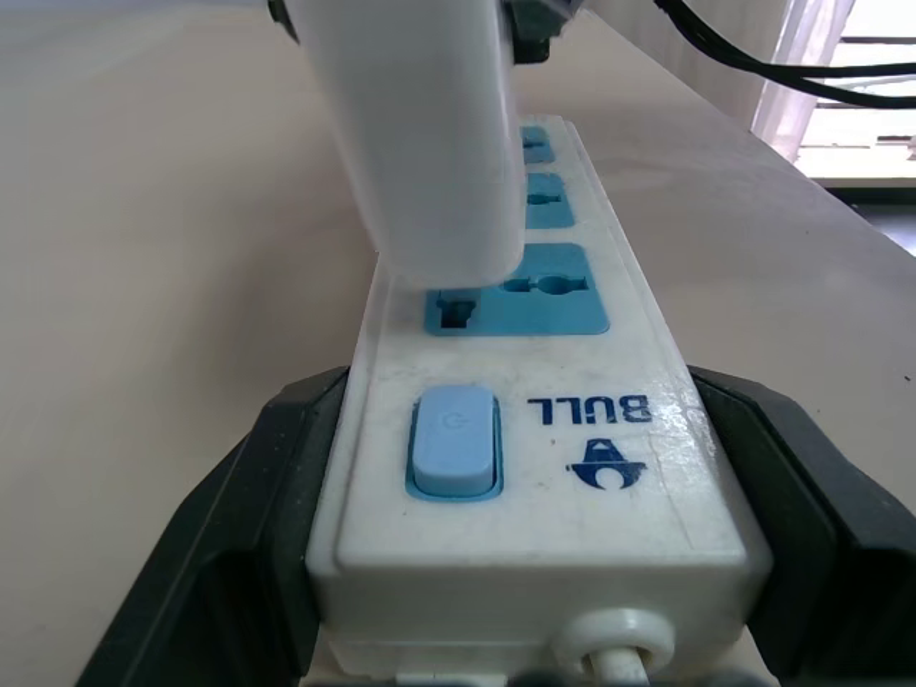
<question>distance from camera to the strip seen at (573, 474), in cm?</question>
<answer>Depth: 7.5 cm.</answer>
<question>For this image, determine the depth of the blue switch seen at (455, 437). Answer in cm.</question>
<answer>Roughly 7.6 cm.</answer>
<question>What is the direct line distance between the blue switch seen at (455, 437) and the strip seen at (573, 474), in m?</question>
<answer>They're about 0.016 m apart.</answer>
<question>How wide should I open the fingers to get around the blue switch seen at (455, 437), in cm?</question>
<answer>My estimate is 1.1 cm.</answer>
